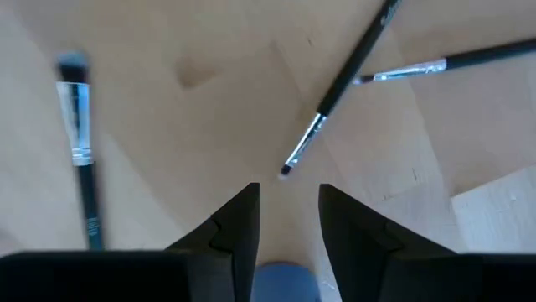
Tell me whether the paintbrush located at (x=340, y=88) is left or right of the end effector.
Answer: right
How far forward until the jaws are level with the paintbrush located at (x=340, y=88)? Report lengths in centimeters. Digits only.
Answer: 3.0
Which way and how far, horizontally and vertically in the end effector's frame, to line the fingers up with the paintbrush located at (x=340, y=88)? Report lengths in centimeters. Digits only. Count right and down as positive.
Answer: [2.3, -3.8]
